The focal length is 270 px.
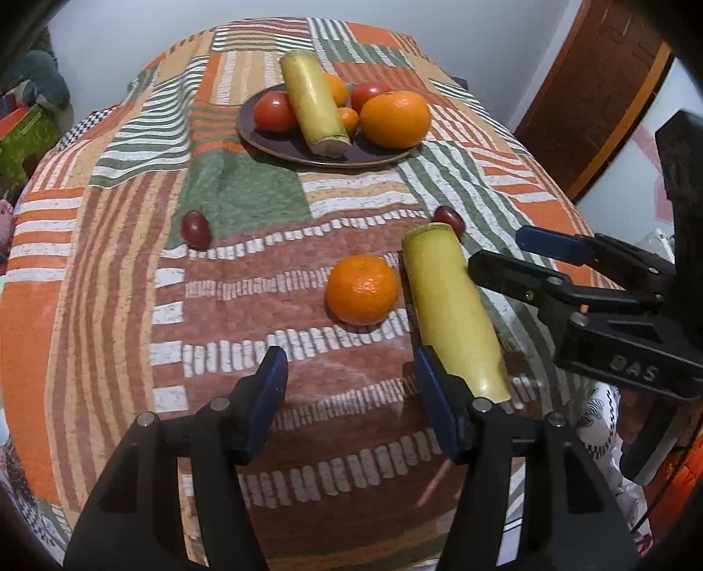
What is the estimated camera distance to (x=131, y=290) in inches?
4.94

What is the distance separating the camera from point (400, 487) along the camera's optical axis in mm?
89

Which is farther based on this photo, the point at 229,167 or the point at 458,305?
the point at 229,167

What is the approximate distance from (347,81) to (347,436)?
0.439m

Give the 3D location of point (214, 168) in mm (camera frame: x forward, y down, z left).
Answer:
(184, -94, 112)

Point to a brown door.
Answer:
[606, 88]

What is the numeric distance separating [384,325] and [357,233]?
65mm

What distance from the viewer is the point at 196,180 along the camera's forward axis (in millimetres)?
181

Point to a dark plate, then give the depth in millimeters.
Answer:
[273, 142], 213 millimeters

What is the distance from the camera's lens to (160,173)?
0.183 m

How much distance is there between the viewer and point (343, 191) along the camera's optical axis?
191 mm

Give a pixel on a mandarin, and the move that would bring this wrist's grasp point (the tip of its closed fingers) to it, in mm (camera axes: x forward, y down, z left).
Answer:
(361, 290), offset (-4, -32, -5)

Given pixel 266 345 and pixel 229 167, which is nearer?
pixel 266 345

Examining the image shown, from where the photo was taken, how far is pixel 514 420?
0.209 ft

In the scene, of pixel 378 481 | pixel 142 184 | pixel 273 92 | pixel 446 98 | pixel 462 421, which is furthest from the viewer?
pixel 446 98

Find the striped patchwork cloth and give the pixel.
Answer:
(110, 286)

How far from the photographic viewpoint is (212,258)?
151 mm

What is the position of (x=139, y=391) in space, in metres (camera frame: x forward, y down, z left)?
(0.097, 0.055, 0.109)

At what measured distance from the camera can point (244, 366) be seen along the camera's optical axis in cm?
11.7

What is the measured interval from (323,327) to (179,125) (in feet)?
0.990

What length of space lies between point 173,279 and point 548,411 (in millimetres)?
236
